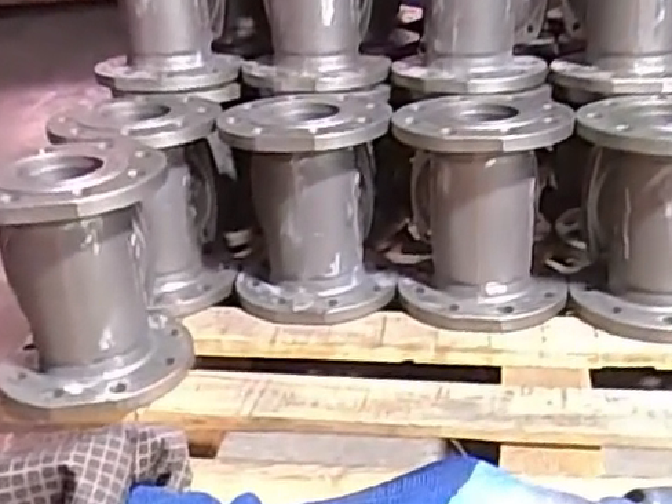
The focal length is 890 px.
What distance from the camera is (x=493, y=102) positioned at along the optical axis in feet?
3.233

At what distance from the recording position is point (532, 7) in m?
1.091

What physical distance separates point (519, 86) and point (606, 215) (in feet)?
0.611

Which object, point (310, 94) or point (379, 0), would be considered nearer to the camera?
point (310, 94)

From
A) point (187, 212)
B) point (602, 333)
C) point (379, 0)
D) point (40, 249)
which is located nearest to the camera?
point (40, 249)

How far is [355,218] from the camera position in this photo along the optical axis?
1031 millimetres

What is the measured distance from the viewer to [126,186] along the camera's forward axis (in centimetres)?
80.2

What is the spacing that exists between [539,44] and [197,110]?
44.2cm

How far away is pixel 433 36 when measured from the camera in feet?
3.550

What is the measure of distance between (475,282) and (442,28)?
12.28 inches

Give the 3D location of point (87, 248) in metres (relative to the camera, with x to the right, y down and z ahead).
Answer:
(-0.229, -0.003, 0.825)

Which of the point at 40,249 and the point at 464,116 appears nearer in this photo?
the point at 40,249

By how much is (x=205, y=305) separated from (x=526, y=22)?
1.715 ft

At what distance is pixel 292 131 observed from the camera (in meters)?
0.913

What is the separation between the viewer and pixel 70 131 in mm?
962

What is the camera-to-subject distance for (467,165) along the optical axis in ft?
3.033

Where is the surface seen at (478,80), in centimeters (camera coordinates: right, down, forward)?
(16.4, -19.7, 101.4)

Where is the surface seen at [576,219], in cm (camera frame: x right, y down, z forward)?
(32.2, -4.3, 118.0)

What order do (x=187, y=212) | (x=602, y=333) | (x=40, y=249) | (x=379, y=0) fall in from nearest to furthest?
(x=40, y=249)
(x=602, y=333)
(x=187, y=212)
(x=379, y=0)

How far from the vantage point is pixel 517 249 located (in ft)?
3.127

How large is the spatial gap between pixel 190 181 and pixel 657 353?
54.0cm

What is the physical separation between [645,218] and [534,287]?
141 mm
